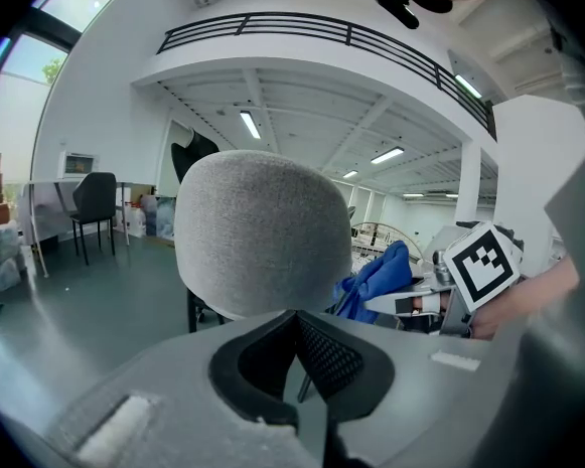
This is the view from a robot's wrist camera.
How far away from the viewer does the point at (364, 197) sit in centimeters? 505
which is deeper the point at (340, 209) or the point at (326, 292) point at (326, 292)
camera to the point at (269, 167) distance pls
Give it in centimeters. 16
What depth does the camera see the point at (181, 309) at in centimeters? 81
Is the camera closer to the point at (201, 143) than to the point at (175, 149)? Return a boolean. False
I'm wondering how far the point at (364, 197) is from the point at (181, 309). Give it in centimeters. 566
